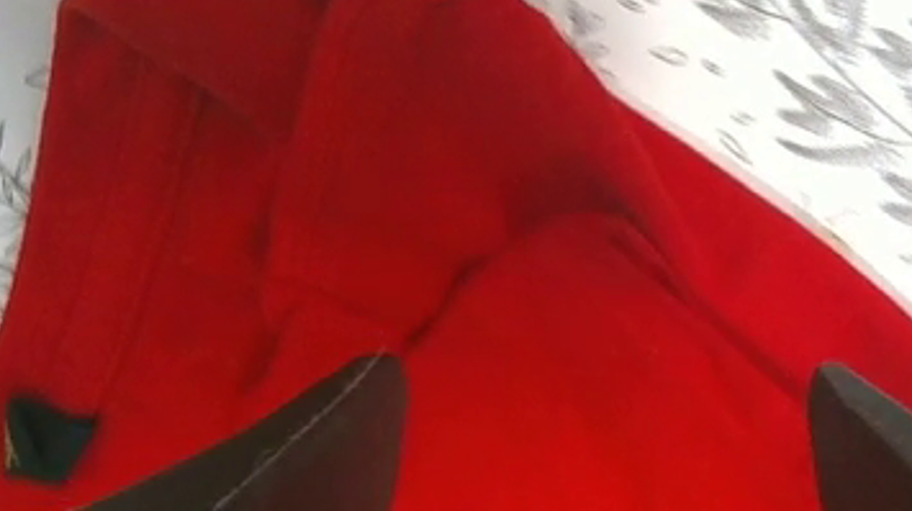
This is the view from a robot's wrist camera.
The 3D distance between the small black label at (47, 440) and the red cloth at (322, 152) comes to 3.0 inches.
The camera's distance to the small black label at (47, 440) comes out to 7.4 inches.
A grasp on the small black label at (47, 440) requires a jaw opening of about 0.5 inches.
